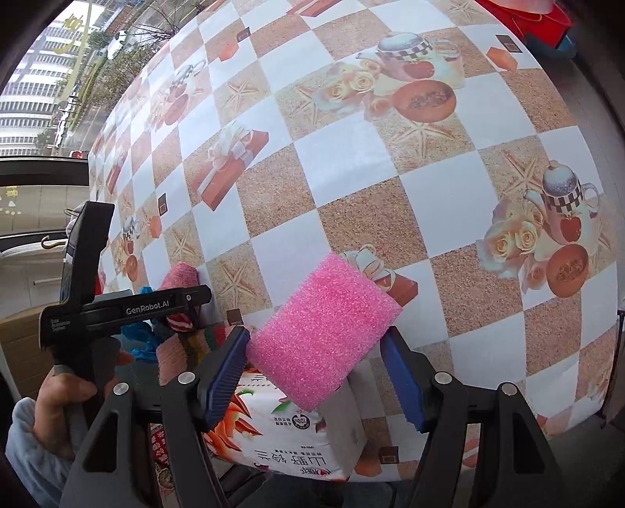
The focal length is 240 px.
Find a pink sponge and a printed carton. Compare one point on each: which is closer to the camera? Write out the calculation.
Pink sponge: at (322, 332), depth ≈ 10.8 cm
Printed carton: at (297, 442), depth ≈ 13.6 cm
Depths: 10.8 < 13.6
Closer: pink sponge
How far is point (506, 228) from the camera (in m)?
0.13
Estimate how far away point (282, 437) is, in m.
0.14
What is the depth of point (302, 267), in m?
0.19
